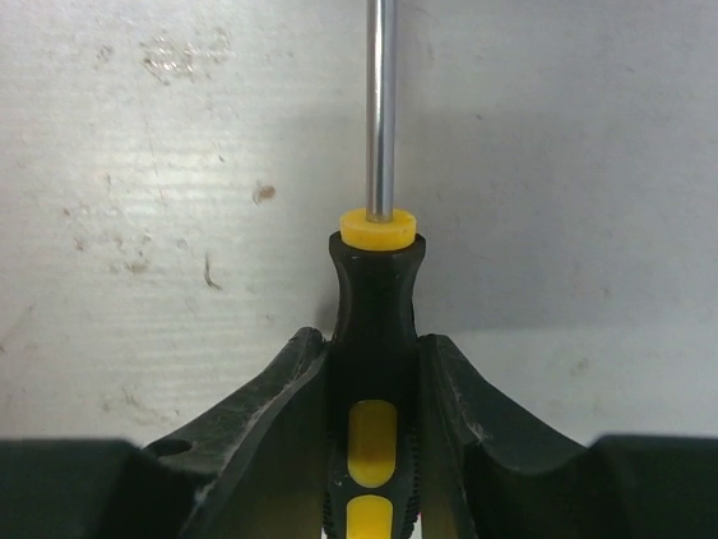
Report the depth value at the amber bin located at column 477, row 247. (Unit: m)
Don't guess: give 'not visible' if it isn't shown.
not visible
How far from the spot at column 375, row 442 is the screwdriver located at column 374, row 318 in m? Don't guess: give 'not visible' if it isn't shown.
0.030
